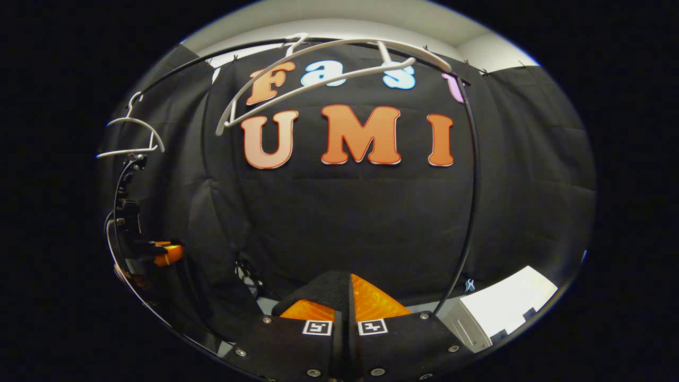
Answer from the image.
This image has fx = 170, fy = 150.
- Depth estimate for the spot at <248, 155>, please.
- 79.6 cm
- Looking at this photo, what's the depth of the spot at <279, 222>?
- 86.5 cm
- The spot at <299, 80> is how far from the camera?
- 69.8 cm
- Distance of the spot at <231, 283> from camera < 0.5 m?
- no
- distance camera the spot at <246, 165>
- 81.9 cm
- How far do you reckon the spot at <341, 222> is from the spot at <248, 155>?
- 64.2 cm
